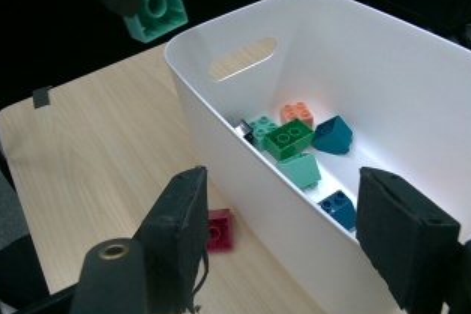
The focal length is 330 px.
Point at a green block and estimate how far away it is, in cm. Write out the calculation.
Location: (288, 138)
Opposite edges: (269, 149), (309, 129)
Apparent size = sqrt((309 - 269)^2 + (149 - 129)^2) = 45 px
Physical size: about 5.1 cm
Depth = focal length * physical size / apparent size = 330 * 5.1 / 45 = 37.4 cm
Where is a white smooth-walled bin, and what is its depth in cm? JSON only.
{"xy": [459, 125], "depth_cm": 26.8}
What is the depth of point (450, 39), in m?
1.628
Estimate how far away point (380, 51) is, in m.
0.300
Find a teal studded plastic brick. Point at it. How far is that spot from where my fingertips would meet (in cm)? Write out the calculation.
Where the fingertips would meet: pixel (280, 188), depth: about 11.2 cm
Teal studded plastic brick: pixel (297, 167), depth: about 32.4 cm
Ahead = object depth - fingertip depth = 32.4 - 11.2 = 21.2 cm
Right of the fingertips: about 3.4 cm
Down from the fingertips: about -0.8 cm
Straight-line distance = sqrt(ahead^2 + right^2 + down^2) = sqrt(21.2^2 + 3.4^2 + (-0.8)^2) = 21.5 cm
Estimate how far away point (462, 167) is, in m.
0.279
